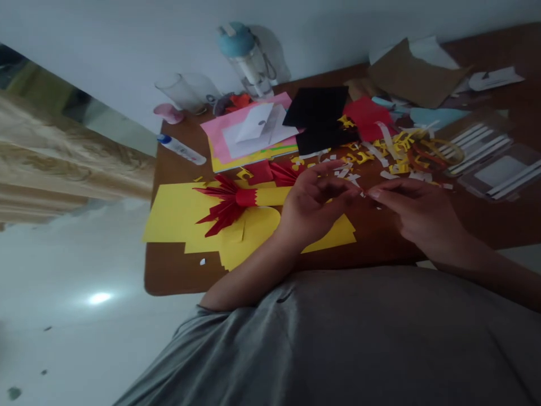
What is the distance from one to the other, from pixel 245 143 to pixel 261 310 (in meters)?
0.502

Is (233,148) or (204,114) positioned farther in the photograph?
(204,114)

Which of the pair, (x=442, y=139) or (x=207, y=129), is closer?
(x=442, y=139)

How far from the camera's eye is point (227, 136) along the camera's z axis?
0.561 m

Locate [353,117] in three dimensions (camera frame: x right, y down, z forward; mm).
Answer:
(208, -286, 410)

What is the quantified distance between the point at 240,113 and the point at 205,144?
193mm

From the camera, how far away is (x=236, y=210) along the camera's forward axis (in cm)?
44.5

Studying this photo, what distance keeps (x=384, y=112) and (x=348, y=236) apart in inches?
15.80

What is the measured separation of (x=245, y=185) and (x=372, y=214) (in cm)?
32.4

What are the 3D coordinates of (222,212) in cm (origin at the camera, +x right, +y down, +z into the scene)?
(-10.5, 2.8, 44.2)

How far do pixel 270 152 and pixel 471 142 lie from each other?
1.539ft

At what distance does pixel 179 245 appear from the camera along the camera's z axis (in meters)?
0.492

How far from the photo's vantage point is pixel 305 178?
0.222m

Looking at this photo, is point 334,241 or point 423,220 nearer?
point 423,220

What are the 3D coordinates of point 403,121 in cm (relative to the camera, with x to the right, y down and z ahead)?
(32.8, -26.9, 38.0)

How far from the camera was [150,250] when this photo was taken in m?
0.521

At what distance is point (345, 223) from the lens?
0.351 m

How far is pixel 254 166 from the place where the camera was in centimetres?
49.1

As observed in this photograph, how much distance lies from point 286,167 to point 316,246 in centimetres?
26.6

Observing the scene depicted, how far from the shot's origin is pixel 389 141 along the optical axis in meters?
0.361

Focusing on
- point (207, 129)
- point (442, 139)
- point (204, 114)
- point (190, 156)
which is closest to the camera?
point (442, 139)

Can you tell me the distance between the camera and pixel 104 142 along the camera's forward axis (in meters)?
0.812

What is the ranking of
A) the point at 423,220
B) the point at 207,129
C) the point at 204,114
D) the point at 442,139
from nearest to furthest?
the point at 423,220
the point at 442,139
the point at 207,129
the point at 204,114
